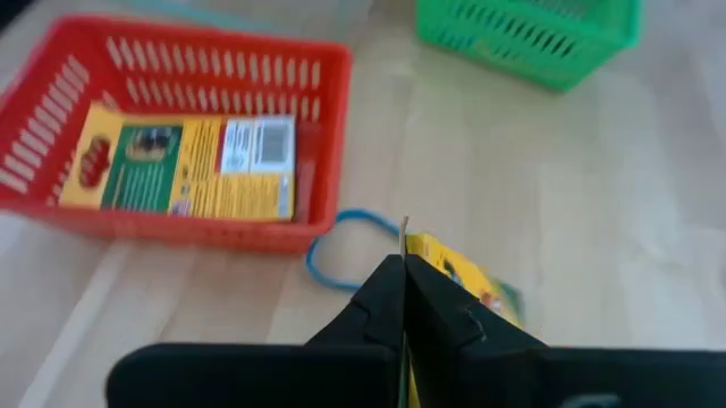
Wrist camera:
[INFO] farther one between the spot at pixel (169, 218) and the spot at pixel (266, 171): The spot at pixel (266, 171).
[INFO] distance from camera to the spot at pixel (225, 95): 22 cm.
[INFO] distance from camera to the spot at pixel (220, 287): 19 cm.
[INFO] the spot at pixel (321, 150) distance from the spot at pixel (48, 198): 14 cm.
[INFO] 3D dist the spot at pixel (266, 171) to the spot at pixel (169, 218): 7 cm.
